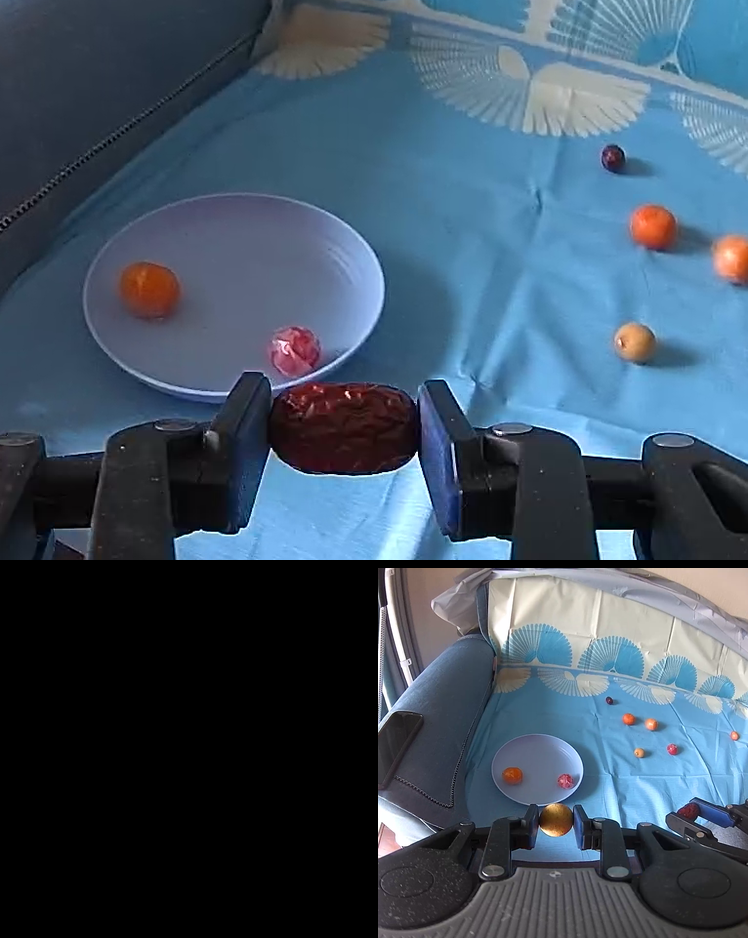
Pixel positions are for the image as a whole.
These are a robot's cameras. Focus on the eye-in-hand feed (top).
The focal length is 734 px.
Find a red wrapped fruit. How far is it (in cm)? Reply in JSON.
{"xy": [294, 348], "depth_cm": 42.3}
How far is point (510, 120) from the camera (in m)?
0.701
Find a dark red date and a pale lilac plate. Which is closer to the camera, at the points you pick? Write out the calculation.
Dark red date: at (345, 426), depth: about 13.2 cm
Pale lilac plate: at (343, 254), depth: about 51.3 cm
Compare the depths: 13.2 < 51.3
Closer: dark red date
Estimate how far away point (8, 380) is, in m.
0.414
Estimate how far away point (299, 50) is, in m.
0.810
